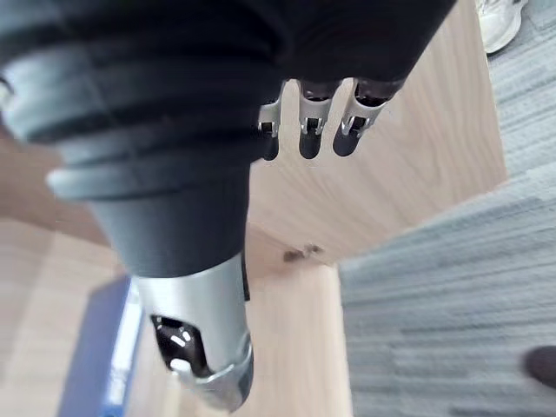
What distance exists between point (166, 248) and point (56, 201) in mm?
508

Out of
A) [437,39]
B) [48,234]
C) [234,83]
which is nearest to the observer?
[234,83]

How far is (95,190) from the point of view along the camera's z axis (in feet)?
0.20

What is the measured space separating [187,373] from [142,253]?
0.139ft

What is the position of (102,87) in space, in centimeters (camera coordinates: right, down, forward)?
(-3.1, -2.5, 4.8)

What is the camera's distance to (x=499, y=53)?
26.51 inches

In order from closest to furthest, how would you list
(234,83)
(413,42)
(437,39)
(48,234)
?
1. (234,83)
2. (413,42)
3. (437,39)
4. (48,234)

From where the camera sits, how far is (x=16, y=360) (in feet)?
1.45

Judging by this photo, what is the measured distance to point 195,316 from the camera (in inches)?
3.17

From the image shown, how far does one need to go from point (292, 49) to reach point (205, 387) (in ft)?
0.34

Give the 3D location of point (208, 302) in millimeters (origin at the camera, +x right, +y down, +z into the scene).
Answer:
(-19, 26, 81)

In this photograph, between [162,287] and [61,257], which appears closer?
[162,287]

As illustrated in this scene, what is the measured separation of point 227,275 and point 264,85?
55 mm

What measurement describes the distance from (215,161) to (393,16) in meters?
0.06

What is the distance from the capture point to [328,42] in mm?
67

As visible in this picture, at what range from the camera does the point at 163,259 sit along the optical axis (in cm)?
7.4

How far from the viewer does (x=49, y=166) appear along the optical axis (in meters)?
0.38

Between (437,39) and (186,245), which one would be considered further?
(437,39)

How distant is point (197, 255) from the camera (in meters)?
0.08

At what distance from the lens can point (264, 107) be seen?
5.24 inches

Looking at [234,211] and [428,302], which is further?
[428,302]

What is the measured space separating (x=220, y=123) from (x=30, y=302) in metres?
0.63

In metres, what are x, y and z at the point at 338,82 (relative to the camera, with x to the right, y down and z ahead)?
(0.032, -0.064, 0.123)
